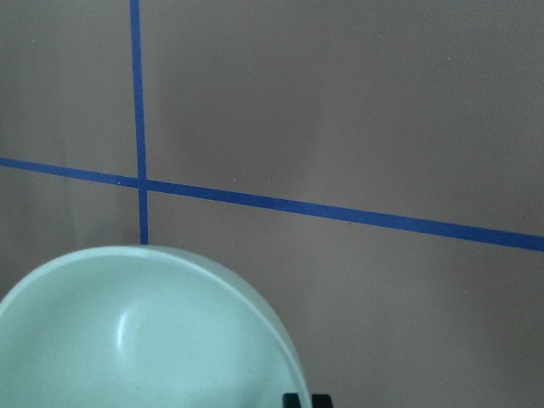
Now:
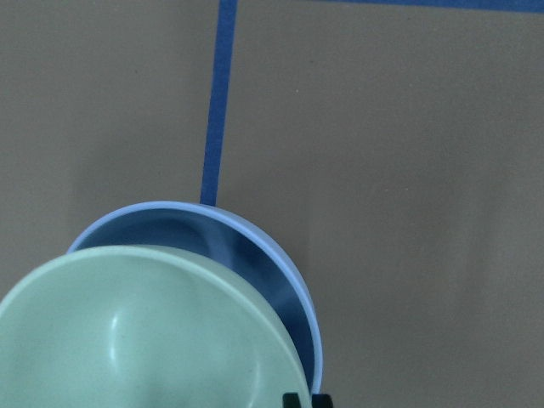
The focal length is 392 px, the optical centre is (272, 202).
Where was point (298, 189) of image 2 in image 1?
hidden
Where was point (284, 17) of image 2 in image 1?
[169, 202]
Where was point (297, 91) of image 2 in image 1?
[180, 241]
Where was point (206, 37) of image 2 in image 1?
[134, 209]
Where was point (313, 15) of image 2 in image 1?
[182, 203]
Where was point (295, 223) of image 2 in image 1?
hidden
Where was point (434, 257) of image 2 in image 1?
hidden
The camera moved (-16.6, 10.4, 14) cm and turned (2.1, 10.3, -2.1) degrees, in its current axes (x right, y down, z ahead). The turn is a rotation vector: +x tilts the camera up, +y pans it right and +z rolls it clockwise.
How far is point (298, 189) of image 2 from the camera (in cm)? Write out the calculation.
Same point in image 1: hidden, so can't triangulate
Depth by eye ≈ 21.4 cm
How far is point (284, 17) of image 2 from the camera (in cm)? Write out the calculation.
Same point in image 1: (169, 202)
Lens distortion: small
Without the rotation = (169, 202) rotated by (-2.1, -10.3, 2.1) degrees = (89, 212)
Shift in x = 89 − 284 = -195 px
Pixels from centre = 89 − 272 = -183 px
Depth = (focal length × move right − pixels from centre × move ahead) ÷ shift = (392 × (-16.6) − (-183) × 14) ÷ (-195) = (-6507.2 − (-2562)) ÷ (-195) = -3945.2 ÷ (-195) = 20.2 cm
